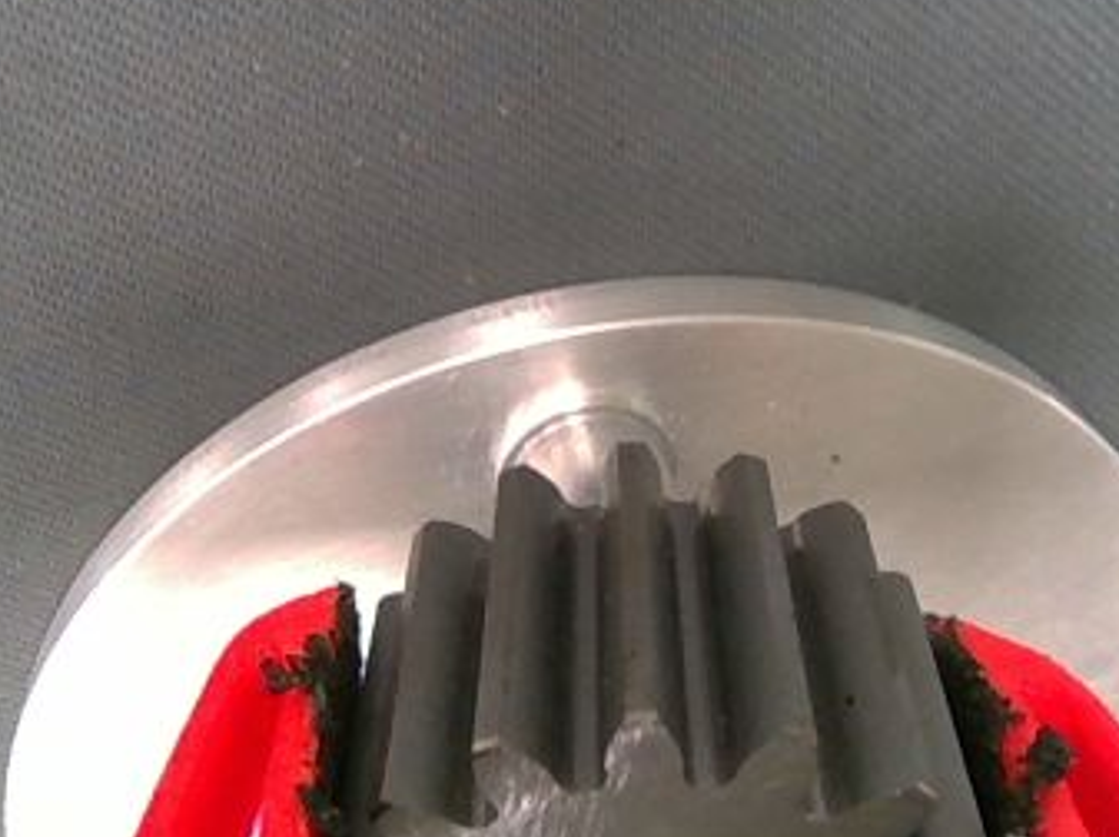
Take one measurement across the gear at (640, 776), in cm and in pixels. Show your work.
True size ≈ 3.8 cm
Edges: (346, 782), (963, 770)
Size in the image = √((963 - 346)² + (782 - 770)²) = 617 px
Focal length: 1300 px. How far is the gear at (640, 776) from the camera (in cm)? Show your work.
Distance = focal length · true size / size in the image = 1300 · 3.8 / 617 = 8.0 cm
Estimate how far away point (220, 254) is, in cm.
11.2
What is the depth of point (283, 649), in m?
0.085
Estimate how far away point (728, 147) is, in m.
0.114
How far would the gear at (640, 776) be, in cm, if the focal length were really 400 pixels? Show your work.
Distance = focal length · true size / size in the image = 400 · 3.8 / 617 = 2.5 cm
